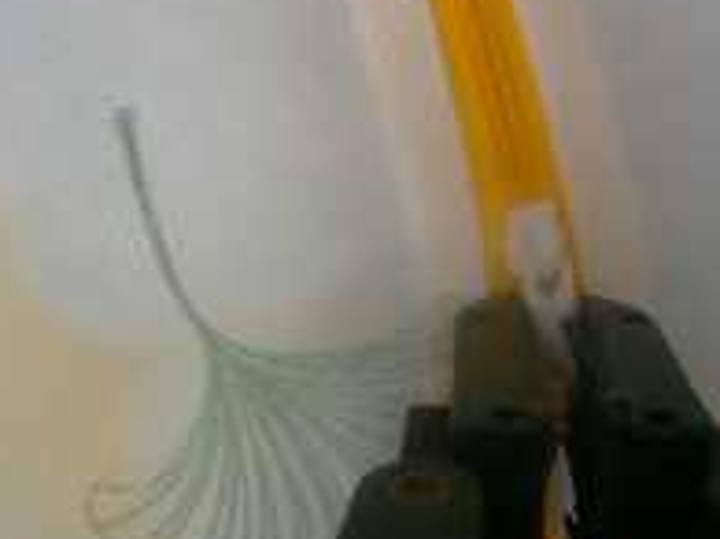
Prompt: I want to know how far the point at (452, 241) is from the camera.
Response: 10.2 centimetres

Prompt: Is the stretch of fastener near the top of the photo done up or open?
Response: It looks done up.

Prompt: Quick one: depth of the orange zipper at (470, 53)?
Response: 9.9 centimetres

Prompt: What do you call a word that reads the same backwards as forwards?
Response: It's called a palindrome.

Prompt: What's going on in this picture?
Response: A dark gripper has its jaws around the white pull of an orange-yellow zipper. The zipper runs across pale, thin-looking fabric. A green fan-shaped leaf is drawn on the fabric, with soft yellow patches nearby.

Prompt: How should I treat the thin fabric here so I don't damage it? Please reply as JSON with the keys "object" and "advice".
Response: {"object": "thin fabric", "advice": "Hold it flat and pull gently so it doesn't snag or tear."}

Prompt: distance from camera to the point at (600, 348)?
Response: 8.6 centimetres

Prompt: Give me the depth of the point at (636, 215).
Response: 10.0 centimetres

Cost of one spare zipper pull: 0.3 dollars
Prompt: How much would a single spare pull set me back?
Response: 0.3 dollars

